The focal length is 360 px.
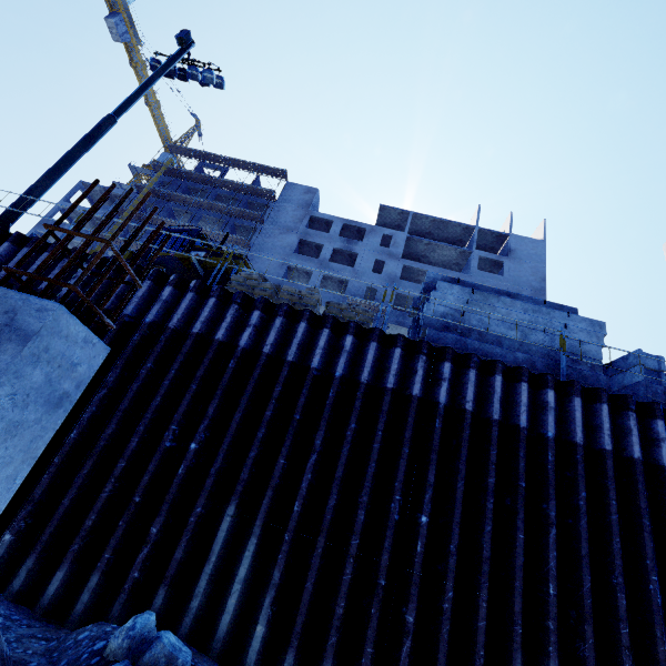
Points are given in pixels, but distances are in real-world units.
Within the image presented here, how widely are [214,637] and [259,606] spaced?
2.16 ft

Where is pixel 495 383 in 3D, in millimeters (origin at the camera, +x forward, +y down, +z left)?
(6829, 978, -3141)

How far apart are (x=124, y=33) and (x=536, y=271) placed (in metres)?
62.2

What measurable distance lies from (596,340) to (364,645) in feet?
25.6

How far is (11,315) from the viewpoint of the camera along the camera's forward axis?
2090 mm

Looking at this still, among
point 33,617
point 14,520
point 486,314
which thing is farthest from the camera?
point 486,314

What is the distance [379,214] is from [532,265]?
744 inches

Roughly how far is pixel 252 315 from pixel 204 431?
2457mm

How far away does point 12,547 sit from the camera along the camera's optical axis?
5.24m

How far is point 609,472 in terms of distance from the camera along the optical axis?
609 cm

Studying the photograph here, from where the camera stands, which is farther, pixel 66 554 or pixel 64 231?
pixel 66 554

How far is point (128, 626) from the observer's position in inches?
154

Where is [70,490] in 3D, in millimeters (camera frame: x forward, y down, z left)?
(5604, 2504, 4177)

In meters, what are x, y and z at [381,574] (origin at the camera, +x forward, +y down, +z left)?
(5.21, 3.60, -0.72)

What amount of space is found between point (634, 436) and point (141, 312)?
981cm

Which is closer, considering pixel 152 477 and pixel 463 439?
pixel 152 477

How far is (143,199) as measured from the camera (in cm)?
271

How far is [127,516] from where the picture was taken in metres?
5.45

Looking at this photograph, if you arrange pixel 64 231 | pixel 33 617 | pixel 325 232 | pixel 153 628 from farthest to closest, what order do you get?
pixel 325 232 → pixel 33 617 → pixel 153 628 → pixel 64 231

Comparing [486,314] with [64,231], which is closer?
[64,231]

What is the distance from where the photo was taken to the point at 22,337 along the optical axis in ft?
6.64

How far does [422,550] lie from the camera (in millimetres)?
5391

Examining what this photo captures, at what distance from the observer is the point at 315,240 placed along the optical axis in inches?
1601
